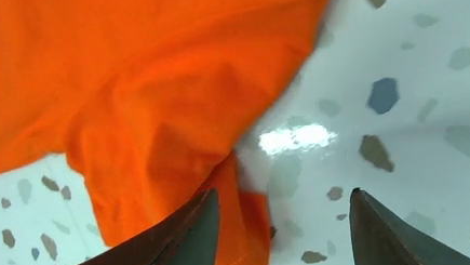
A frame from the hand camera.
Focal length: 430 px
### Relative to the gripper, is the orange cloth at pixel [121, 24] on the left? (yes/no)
Yes.

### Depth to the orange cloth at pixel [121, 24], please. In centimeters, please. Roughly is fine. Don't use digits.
Twenty centimetres.

